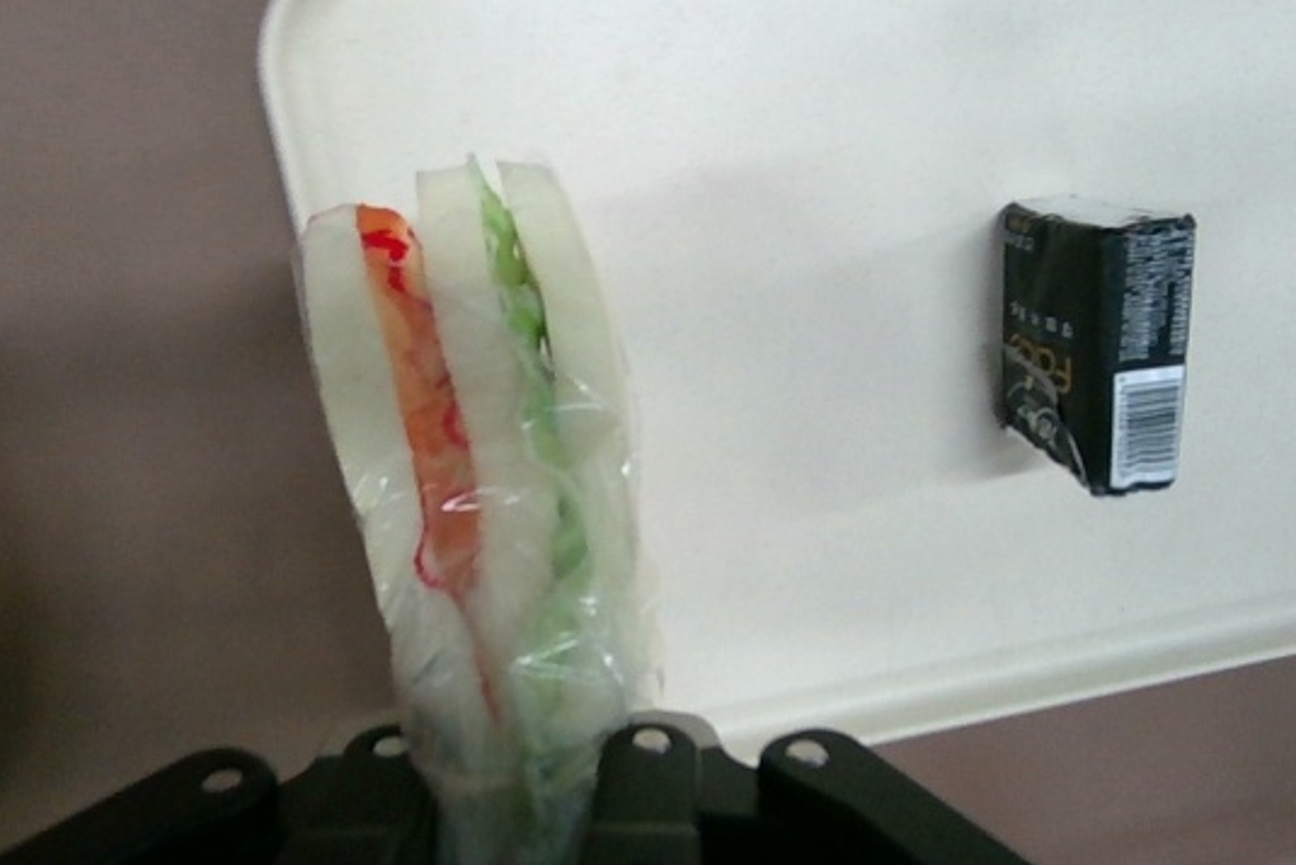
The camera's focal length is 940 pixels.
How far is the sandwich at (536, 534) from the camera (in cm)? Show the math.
Physical size ≈ 3.4 cm
Edge pixels: (372, 572), (634, 512)
Apparent size = √((634 − 372)² + (572 − 512)²) = 269 px
Depth = focal length × physical size ÷ apparent size = 940 × 3.4 ÷ 269 = 11.9 cm
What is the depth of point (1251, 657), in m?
0.336
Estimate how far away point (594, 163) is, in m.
0.263
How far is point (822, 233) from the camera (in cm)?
27.7
